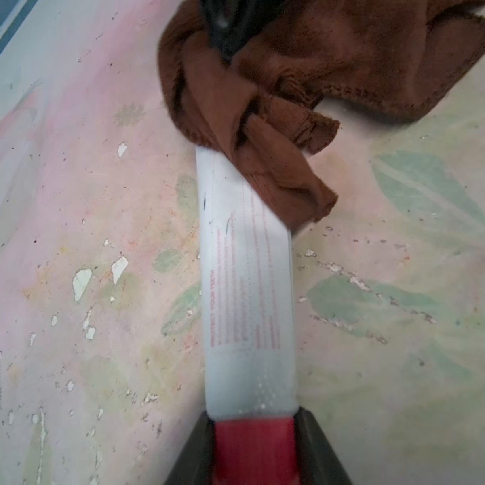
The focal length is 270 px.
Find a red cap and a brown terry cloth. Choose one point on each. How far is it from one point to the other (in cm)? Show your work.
Red cap: at (254, 443), depth ≈ 7.6 cm
Brown terry cloth: at (383, 54), depth ≈ 11.6 cm
Difference in the image plane ≈ 14.1 cm
Depth difference = 11.6 − 7.6 = 4.0 cm
Straight-line distance = √(difference in the image plane² + depth difference²) = √(14.1² + 4.0²) = 14.7 cm
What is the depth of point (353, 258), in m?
0.116
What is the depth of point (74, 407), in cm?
15.6
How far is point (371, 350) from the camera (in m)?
0.104
